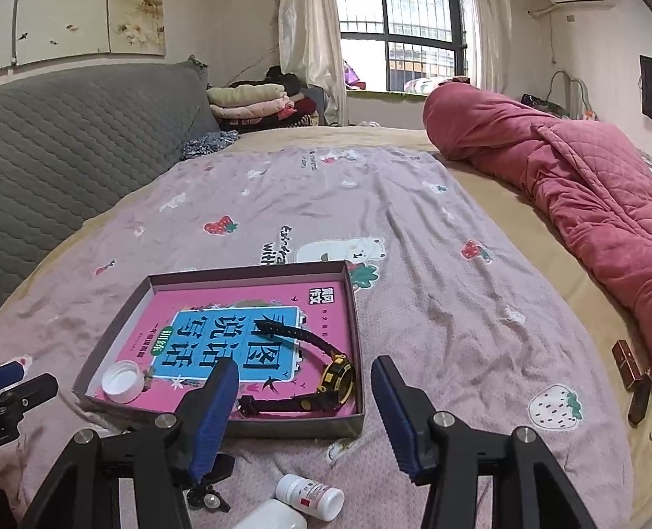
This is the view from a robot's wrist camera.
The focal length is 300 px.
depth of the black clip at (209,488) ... 0.17 m
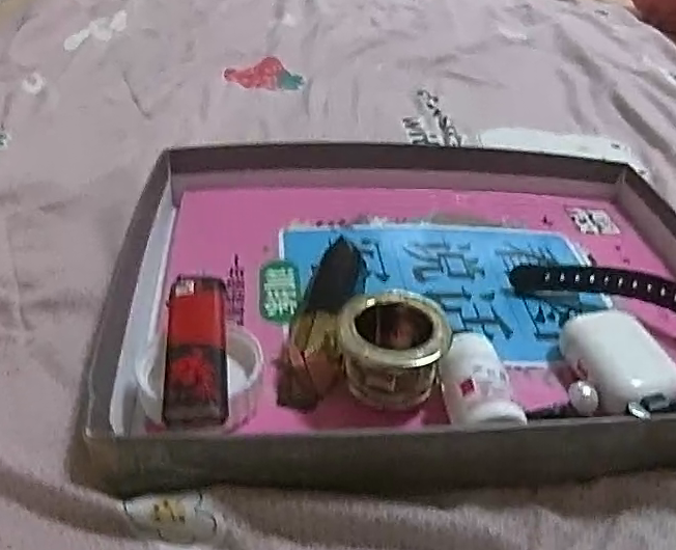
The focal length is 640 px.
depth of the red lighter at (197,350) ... 0.23 m
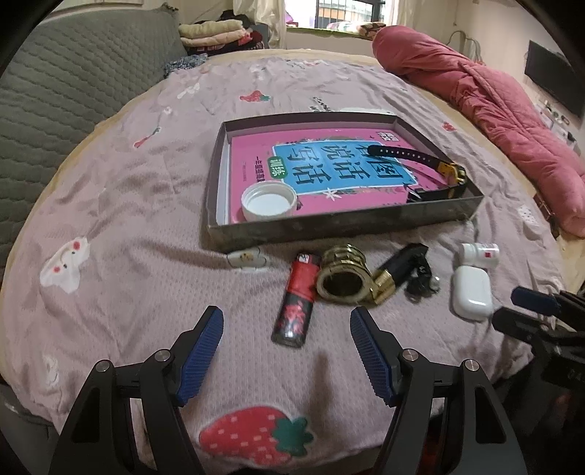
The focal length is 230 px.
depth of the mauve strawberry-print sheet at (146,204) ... 0.23 m
